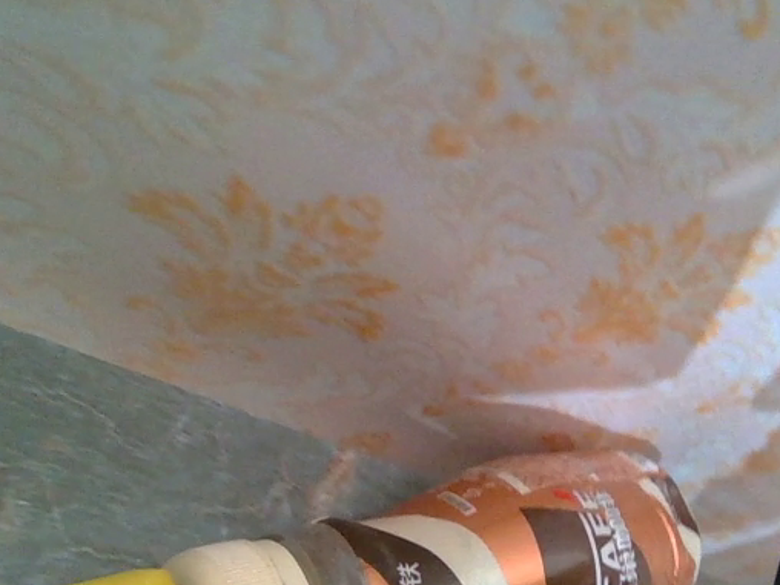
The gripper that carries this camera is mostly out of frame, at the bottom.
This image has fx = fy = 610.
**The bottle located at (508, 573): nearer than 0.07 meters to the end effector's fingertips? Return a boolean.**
True

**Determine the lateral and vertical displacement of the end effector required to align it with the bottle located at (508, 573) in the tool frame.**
Right 0.008 meters and down 0.024 meters

